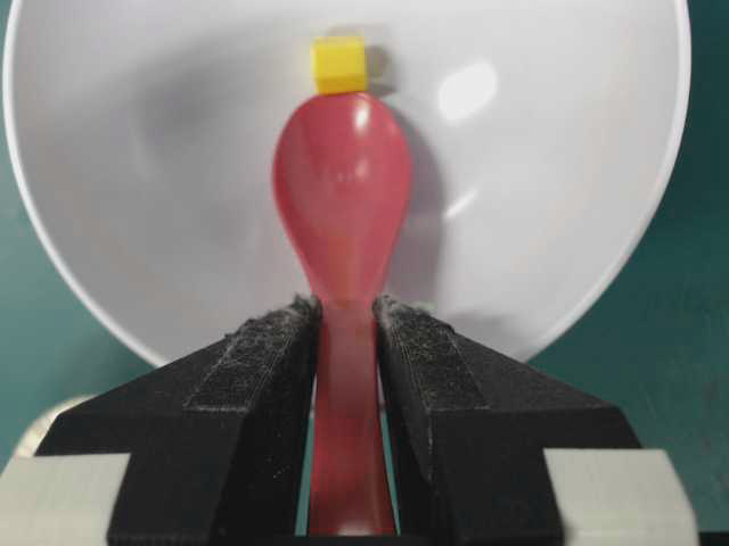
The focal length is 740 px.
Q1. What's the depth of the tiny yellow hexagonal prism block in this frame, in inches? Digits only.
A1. 8.3

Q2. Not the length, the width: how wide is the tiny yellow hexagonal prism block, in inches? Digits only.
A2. 0.6

